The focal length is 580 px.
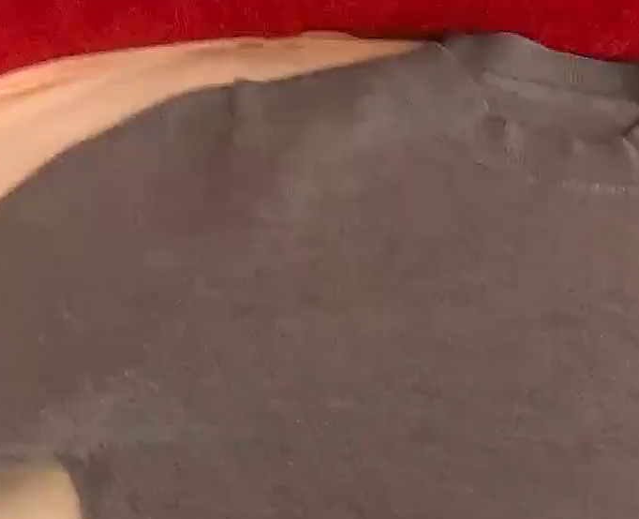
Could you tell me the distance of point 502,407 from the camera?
0.770 feet

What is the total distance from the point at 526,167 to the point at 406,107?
67mm

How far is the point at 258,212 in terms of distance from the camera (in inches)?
10.70

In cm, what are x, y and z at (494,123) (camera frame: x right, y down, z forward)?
(9.0, -7.4, 28.9)

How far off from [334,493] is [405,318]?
8.2cm

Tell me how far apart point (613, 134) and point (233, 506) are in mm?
269

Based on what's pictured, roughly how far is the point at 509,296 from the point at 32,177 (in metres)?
0.256

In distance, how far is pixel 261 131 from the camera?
0.932ft

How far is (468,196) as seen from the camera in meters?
0.274

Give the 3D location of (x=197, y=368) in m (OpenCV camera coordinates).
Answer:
(-0.055, 0.048, 0.252)

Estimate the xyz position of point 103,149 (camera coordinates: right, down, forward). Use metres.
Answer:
(-0.114, -0.063, 0.296)

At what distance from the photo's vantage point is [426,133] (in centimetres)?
28.6

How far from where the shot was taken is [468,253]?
262 mm

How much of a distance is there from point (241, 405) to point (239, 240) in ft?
0.251

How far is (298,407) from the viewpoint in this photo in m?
0.243

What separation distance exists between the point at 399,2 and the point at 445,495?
0.766 ft

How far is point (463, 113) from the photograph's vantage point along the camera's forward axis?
0.950 feet

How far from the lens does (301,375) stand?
0.248 metres
